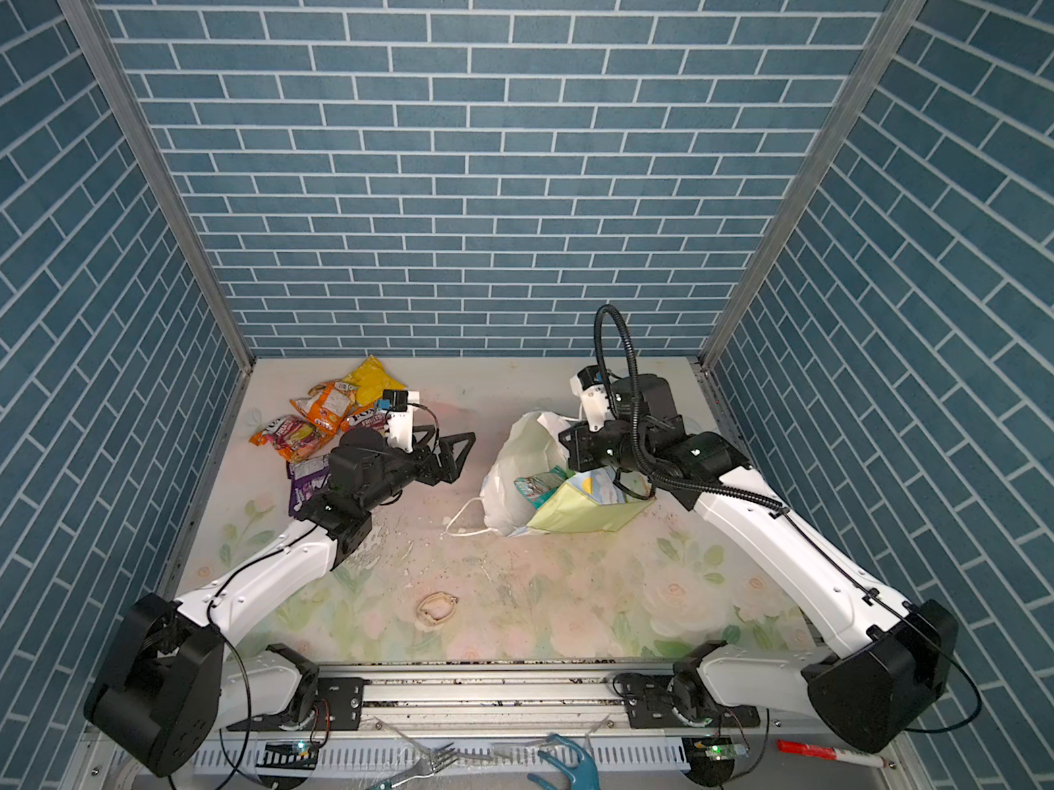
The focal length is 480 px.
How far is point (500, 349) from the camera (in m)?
1.27
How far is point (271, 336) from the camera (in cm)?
124.3
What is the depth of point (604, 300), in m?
1.16
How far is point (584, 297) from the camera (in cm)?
114.5
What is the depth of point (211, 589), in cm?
47.0
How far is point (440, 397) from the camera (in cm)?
117.3
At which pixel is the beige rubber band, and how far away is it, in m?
(426, 620), 0.820 m
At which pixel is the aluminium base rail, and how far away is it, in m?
(430, 698), 0.769 m
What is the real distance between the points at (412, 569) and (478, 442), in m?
0.31
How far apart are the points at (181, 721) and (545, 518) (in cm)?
53.4
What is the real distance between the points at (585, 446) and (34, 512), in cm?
75.2
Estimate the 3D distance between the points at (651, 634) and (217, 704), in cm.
67.8
